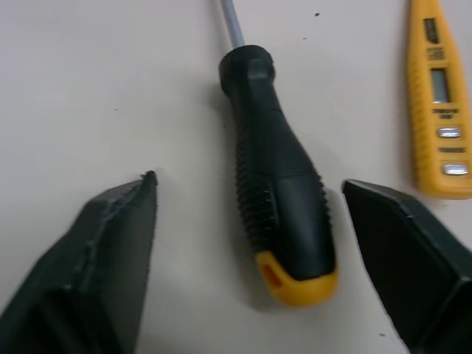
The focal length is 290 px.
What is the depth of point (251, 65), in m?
0.100
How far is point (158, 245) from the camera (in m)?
0.091
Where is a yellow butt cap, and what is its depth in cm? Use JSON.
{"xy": [308, 292], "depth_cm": 7.5}
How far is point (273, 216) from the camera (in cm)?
8.0
